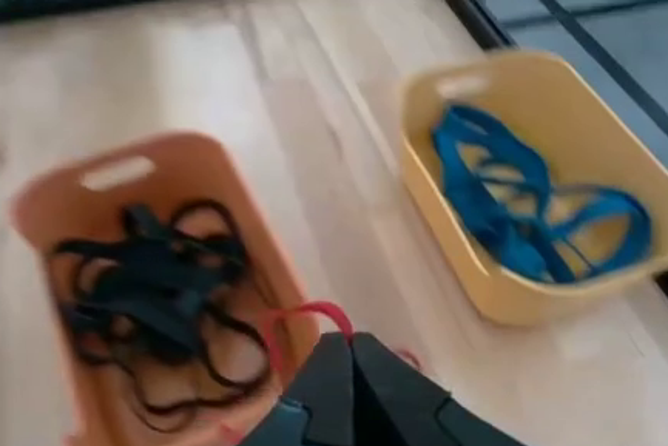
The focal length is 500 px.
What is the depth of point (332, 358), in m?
0.090
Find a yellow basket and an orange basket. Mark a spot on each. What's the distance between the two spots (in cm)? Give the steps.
Yellow basket: at (522, 85), depth ≈ 40.7 cm
Orange basket: at (179, 164), depth ≈ 35.6 cm
Difference across the image ≈ 27.8 cm
Depth difference = 40.7 − 35.6 = 5.1 cm
Distance = √(difference across the image² + depth difference²) = √(27.8² + 5.1²) = 28.3 cm
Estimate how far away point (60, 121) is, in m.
0.460
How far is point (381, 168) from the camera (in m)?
0.434
